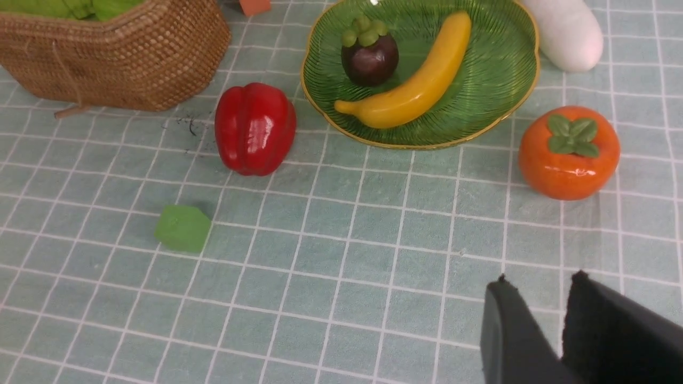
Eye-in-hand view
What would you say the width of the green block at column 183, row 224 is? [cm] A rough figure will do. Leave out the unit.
5
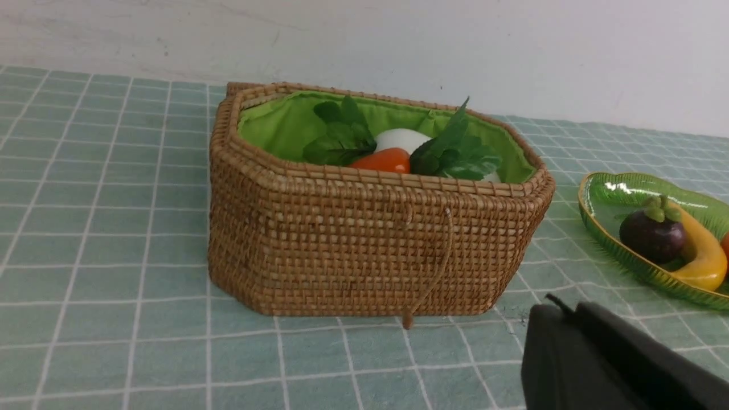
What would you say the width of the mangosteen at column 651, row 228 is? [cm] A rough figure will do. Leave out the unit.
6
